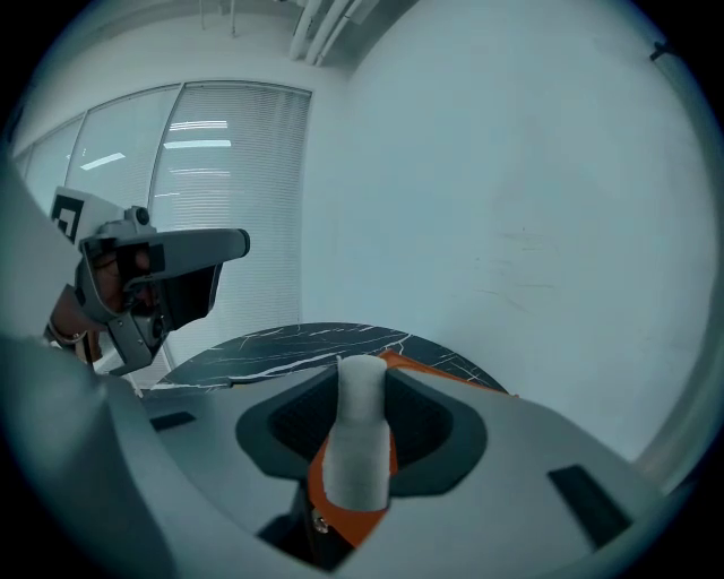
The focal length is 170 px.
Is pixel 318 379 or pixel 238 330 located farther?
pixel 238 330

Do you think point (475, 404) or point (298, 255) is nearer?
point (475, 404)

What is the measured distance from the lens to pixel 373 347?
1.718ft

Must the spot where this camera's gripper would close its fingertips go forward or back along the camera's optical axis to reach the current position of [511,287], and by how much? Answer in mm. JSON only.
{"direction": "forward", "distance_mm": 225}

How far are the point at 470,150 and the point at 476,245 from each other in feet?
0.912

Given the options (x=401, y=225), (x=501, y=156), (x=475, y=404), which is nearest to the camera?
(x=475, y=404)

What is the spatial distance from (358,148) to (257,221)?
2.589 ft

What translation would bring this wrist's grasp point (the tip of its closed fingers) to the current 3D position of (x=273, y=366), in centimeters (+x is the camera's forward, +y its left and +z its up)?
(28.8, 23.1, -16.0)

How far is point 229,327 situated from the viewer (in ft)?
3.342

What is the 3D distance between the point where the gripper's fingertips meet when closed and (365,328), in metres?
0.566

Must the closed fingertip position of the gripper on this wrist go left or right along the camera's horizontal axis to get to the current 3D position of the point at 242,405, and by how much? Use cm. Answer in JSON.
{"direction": "left", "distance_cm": 4.2}

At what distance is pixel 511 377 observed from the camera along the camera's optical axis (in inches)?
12.80

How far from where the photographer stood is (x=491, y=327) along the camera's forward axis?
38.4cm

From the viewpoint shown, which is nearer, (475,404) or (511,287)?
(475,404)

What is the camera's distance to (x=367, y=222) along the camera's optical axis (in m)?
0.797

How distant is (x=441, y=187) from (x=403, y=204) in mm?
181

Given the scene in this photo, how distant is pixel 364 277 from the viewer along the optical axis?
850 millimetres

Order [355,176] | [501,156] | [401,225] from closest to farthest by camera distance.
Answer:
[501,156] < [401,225] < [355,176]

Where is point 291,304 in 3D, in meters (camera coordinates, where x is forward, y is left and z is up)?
(1.222, 0.545, -0.140)

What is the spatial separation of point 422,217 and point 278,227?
38.09 inches

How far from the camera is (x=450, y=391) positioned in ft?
0.224

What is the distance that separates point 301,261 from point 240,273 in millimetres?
438

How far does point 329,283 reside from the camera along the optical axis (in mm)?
1075

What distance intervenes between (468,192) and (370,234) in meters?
0.470

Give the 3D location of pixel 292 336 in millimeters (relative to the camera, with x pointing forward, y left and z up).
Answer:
(568, 254, -179)

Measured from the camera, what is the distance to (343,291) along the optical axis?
3.250ft

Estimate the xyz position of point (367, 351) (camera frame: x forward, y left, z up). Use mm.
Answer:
(500, -10, -198)
